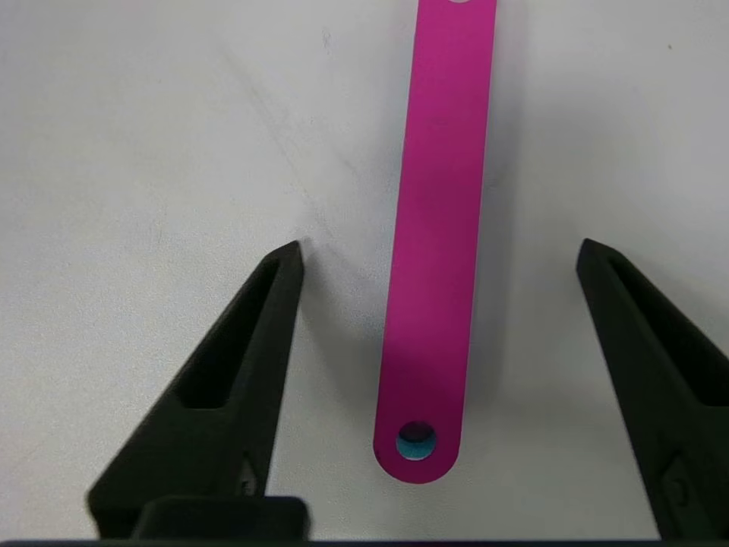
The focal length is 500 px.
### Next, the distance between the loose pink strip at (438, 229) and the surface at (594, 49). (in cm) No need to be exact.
I get 7 cm.

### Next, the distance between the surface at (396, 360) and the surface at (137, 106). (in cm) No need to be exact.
I get 10 cm.

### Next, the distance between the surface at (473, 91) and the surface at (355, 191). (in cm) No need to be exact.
I get 4 cm.

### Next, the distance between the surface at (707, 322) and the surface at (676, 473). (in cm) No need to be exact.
I get 6 cm.

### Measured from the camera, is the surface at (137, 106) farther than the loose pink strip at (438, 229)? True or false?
True

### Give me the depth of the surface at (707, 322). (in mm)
Depth: 122 mm.

